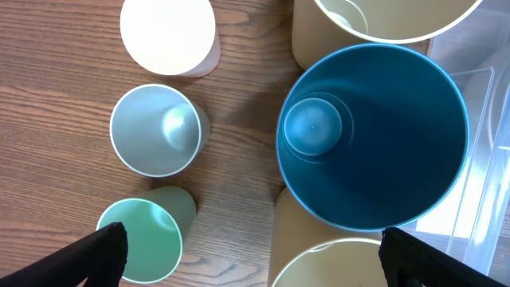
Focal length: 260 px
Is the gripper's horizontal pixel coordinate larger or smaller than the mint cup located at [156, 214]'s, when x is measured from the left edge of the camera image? Larger
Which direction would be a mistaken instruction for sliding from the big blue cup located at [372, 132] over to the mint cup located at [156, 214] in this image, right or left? Right
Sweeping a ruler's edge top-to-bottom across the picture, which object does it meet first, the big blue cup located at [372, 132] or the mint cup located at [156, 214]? The big blue cup
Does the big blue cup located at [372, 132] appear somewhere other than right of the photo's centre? No
